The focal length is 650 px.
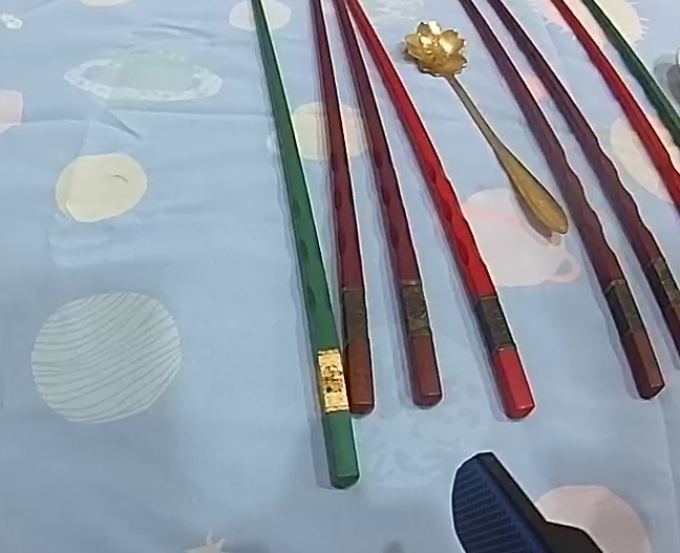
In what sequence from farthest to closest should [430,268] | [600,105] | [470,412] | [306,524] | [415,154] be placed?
[600,105] > [415,154] > [430,268] > [470,412] > [306,524]

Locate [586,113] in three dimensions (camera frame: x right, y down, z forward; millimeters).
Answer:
(110, -69, 262)

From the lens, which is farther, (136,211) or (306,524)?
(136,211)

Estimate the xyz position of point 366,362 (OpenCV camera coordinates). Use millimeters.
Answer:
(8, 25, 189)

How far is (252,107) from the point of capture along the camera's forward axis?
0.254m

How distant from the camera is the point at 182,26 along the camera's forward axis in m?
0.287

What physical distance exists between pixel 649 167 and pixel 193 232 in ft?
0.612

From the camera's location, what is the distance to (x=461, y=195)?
23.2 centimetres

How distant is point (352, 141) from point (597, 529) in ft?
0.531

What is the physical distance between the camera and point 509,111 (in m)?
0.259

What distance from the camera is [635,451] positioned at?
0.178 meters

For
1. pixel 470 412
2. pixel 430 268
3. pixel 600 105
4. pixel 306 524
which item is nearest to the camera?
pixel 306 524

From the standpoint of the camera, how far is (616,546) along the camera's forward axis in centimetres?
16.2

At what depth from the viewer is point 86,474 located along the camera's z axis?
16.6 centimetres

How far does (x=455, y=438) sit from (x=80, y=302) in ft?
0.412

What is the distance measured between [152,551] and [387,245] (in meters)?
0.122

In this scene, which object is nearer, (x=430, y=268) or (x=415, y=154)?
(x=430, y=268)

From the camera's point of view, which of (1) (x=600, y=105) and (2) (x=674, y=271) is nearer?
(2) (x=674, y=271)

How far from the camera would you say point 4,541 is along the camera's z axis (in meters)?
0.152

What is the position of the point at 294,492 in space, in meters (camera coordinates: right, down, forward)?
(-0.011, 0.058, 0.168)

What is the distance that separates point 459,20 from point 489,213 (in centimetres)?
12.4

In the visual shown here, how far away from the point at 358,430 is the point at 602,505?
77 millimetres

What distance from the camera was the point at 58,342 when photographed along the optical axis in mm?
189
